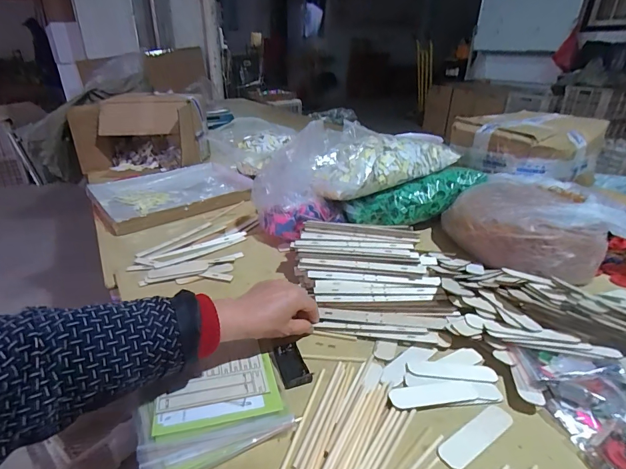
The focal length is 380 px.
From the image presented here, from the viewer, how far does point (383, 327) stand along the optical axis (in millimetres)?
544

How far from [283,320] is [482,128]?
0.741m

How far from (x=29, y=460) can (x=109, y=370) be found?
3.502 ft

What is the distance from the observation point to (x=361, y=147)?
30.17 inches

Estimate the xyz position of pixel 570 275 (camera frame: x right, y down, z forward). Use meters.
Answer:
(0.417, 0.067, 0.655)

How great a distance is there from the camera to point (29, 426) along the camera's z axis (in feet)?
0.976

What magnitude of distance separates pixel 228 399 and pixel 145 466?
10.4 cm

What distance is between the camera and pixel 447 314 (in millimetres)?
557

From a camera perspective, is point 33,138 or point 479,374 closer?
point 479,374

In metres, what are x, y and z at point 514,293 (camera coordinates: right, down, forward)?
(0.295, 0.087, 0.585)

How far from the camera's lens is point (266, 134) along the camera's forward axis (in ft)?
3.456

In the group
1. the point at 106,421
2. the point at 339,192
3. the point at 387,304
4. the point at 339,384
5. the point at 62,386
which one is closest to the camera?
the point at 62,386

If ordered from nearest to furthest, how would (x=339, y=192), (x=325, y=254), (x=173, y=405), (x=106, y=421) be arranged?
1. (x=173, y=405)
2. (x=325, y=254)
3. (x=339, y=192)
4. (x=106, y=421)

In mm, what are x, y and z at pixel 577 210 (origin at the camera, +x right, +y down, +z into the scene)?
(441, -41, 676)

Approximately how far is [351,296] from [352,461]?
246 mm

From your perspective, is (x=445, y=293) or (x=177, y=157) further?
(x=177, y=157)

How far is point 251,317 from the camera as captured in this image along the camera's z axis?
1.483ft

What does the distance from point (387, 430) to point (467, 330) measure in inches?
7.34

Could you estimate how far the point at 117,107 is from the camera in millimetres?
1105

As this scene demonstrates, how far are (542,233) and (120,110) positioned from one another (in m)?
1.123

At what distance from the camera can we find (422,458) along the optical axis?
0.385m

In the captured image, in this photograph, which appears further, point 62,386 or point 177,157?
point 177,157

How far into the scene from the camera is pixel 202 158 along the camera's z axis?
1251 millimetres
